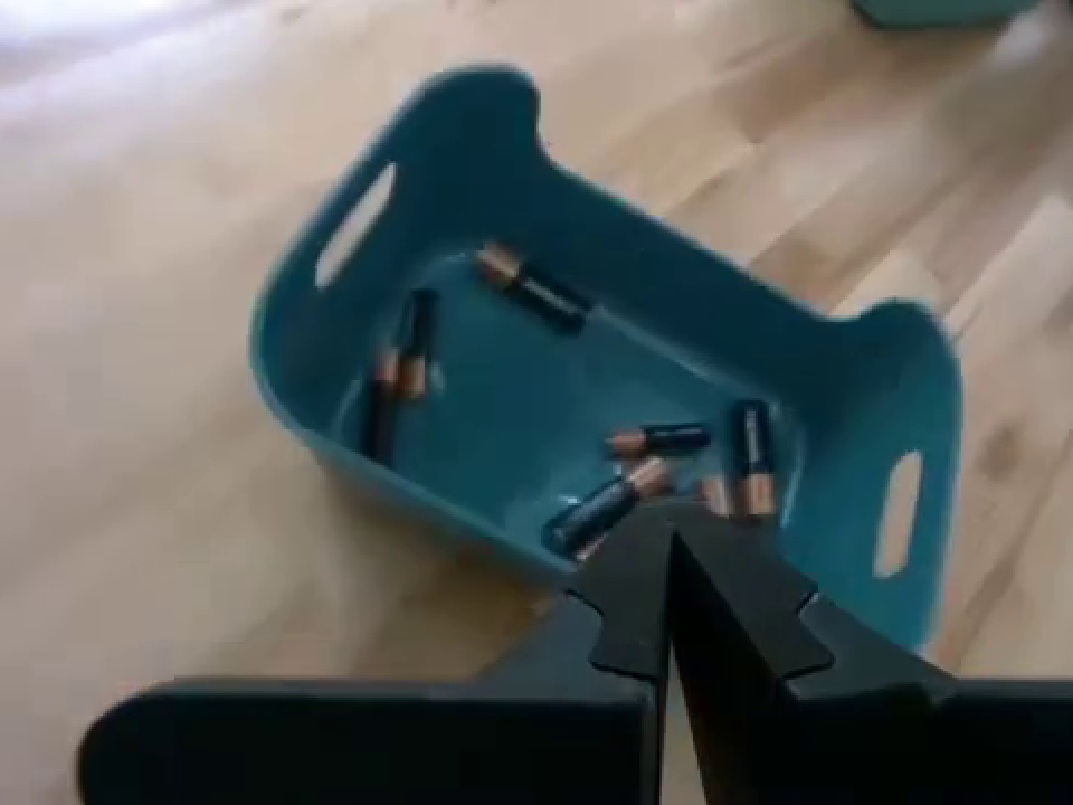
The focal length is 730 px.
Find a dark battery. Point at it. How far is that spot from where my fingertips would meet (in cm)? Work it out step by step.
Where the fingertips would meet: pixel (675, 535), depth ≈ 11.0 cm
Dark battery: pixel (517, 278), depth ≈ 28.9 cm
Ahead = object depth - fingertip depth = 28.9 - 11.0 = 17.9 cm
Right of the fingertips ≈ -4.6 cm
Down from the fingertips ≈ -7.1 cm
Total distance = √(ahead² + right² + down²) = √(17.9² + (-4.6)² + (-7.1)²) = 19.8 cm
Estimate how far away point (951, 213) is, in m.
0.417
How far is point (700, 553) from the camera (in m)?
0.085
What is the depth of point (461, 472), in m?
0.262
